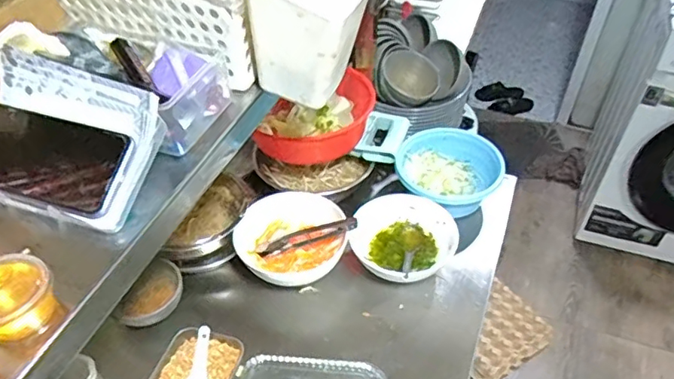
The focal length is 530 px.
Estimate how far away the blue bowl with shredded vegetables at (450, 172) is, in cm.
98.3
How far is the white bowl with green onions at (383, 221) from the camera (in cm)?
89.4
